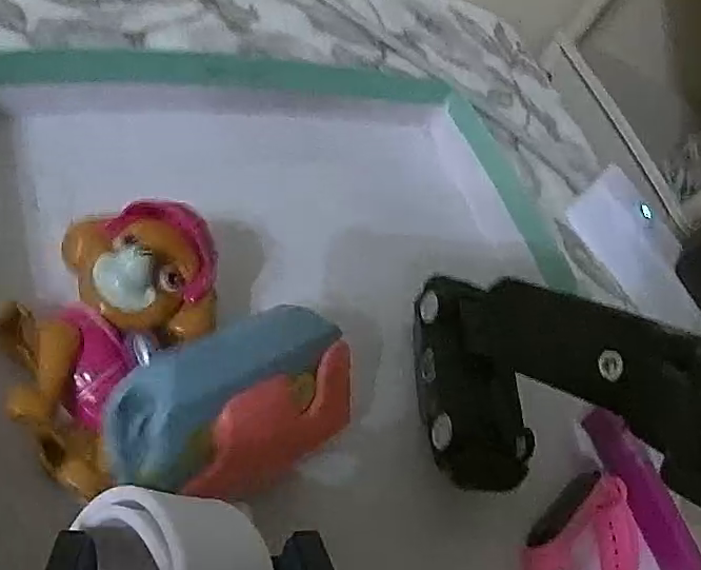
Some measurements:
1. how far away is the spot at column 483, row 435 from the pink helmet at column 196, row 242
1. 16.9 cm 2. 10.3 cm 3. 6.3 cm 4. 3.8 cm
2
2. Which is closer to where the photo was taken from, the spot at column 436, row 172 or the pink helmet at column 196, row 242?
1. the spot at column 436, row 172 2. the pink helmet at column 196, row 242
2
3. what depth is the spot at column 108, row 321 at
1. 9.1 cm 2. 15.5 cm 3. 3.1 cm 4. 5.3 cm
2
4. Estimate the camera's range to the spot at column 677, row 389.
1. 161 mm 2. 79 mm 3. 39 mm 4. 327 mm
2
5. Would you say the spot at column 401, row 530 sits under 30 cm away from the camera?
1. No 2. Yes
2
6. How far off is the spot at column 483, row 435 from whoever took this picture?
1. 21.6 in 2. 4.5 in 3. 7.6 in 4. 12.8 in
3
